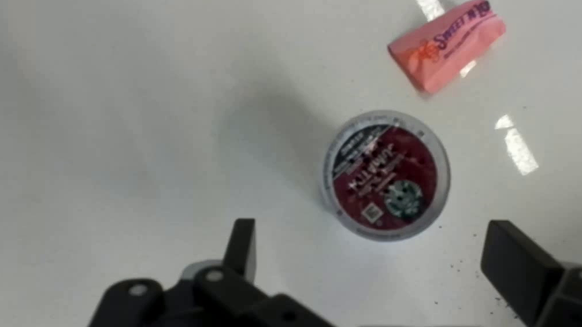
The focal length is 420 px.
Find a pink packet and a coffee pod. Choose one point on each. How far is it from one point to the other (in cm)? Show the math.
Pink packet: pixel (447, 46), depth ≈ 20.8 cm
Coffee pod: pixel (385, 177), depth ≈ 16.5 cm
Offset across the image ≈ 7.7 cm
Depth offset = 20.8 - 16.5 = 4.3 cm
Straight-line distance = √(offset across the image² + depth offset²) = √(7.7² + 4.3²) = 8.8 cm
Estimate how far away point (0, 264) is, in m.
0.20
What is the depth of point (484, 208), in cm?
20.8
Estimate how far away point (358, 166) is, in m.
0.17
